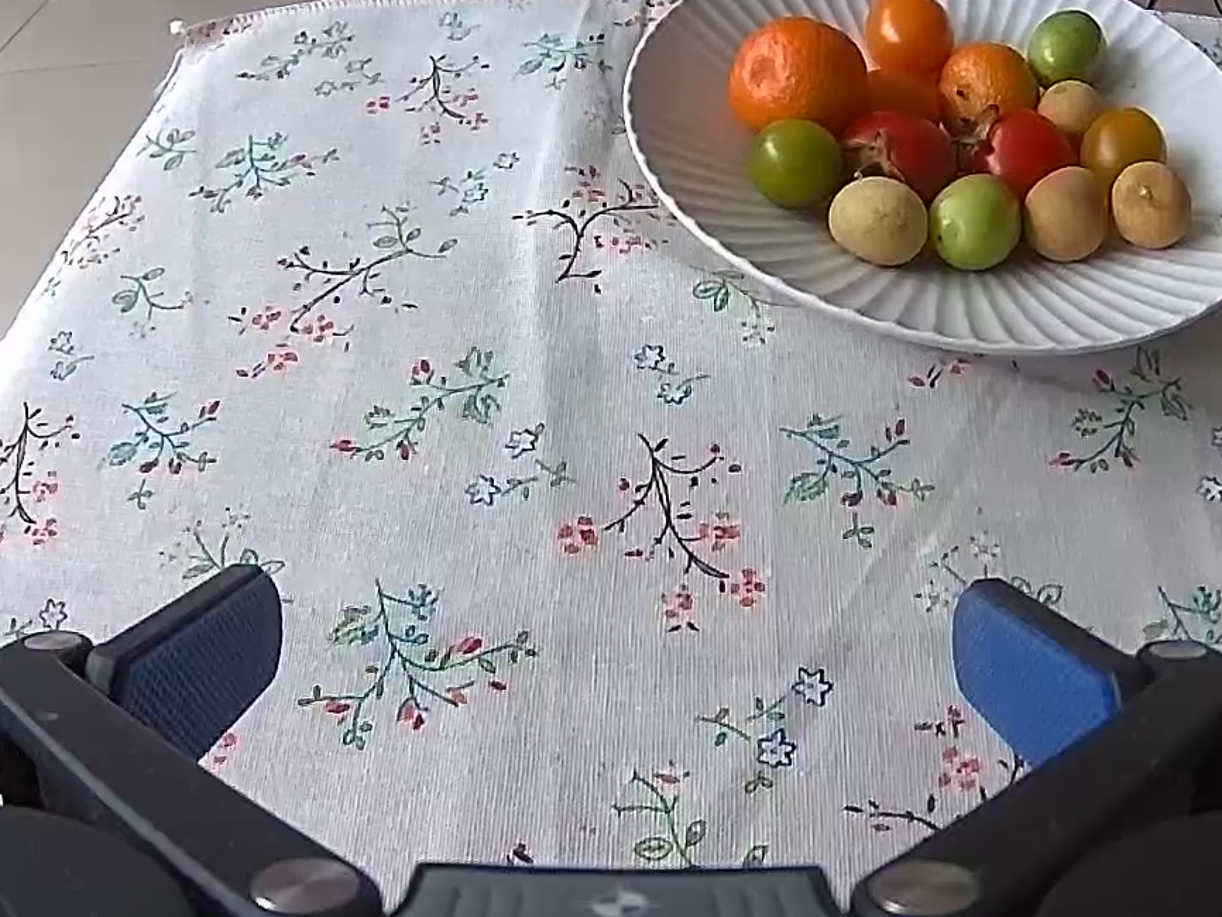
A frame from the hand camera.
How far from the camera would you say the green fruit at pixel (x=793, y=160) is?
288 mm
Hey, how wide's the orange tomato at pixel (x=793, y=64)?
40 mm
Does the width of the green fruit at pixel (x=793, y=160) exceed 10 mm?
yes
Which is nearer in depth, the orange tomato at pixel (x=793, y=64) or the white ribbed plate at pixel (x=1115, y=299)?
the white ribbed plate
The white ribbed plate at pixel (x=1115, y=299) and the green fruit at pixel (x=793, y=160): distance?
97 mm
